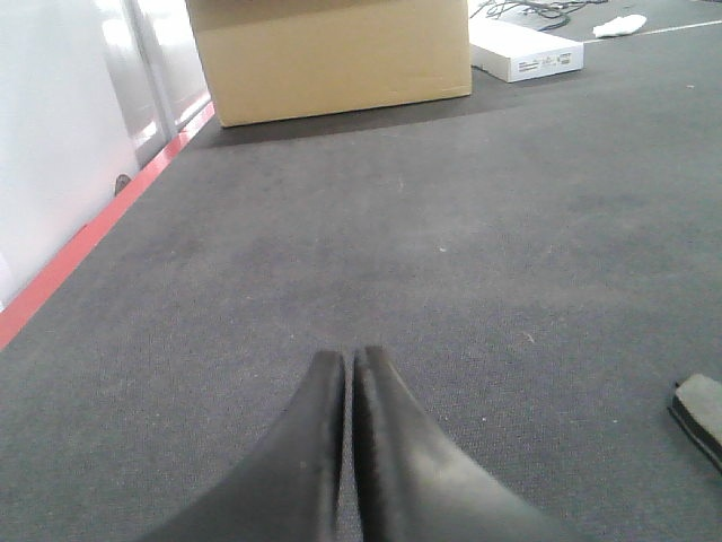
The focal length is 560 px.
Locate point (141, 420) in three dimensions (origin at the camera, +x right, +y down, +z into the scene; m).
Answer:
(-0.132, 0.110, 0.359)

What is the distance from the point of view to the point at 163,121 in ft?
3.516

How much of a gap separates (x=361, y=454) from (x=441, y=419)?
23.1 cm

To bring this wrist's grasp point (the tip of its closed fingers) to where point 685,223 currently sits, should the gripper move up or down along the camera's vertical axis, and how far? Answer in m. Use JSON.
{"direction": "up", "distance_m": 0.053}

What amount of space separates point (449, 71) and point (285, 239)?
21.00 inches

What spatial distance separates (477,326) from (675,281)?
148 millimetres

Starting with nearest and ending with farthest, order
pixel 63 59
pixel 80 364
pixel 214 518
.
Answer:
pixel 214 518, pixel 80 364, pixel 63 59

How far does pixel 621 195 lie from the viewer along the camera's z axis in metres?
0.534

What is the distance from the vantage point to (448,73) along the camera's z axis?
3.097 feet

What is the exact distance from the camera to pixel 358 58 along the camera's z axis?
0.938 m

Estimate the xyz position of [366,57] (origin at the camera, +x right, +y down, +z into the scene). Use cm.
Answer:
(3.0, -32.5, 93.6)

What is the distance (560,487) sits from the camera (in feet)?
0.894

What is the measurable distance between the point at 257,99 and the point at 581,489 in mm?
851

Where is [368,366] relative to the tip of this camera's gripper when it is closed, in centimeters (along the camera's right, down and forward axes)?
(0.4, -0.8, -1.5)

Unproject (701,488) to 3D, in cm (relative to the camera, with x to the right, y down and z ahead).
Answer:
(16.5, 11.1, 26.0)

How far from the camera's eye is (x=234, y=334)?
1.399 feet

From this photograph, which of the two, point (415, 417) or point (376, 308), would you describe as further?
point (376, 308)

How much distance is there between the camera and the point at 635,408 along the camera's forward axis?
30.7 cm

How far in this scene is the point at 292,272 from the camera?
0.498m

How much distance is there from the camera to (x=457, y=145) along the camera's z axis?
74.5cm

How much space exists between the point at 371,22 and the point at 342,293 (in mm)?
611

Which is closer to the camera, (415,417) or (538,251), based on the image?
(415,417)

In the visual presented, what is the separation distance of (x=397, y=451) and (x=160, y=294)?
18.08 inches

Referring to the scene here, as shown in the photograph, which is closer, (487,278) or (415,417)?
(415,417)

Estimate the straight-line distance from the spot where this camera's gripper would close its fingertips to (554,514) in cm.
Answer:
19.3

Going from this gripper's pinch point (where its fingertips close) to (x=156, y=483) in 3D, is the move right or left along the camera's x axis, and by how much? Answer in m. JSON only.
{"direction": "left", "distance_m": 0.107}

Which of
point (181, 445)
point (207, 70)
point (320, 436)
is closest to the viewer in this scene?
point (320, 436)
